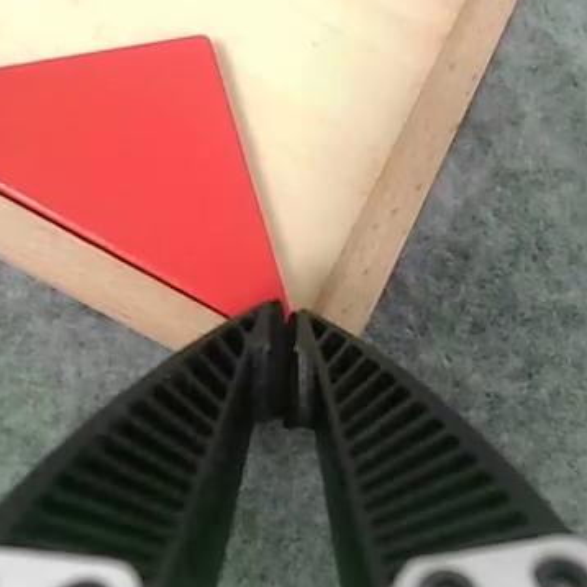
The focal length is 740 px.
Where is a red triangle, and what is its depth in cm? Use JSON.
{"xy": [99, 161], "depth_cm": 14.0}
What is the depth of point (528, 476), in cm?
17.1
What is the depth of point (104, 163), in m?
0.140
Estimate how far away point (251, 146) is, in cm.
16.4
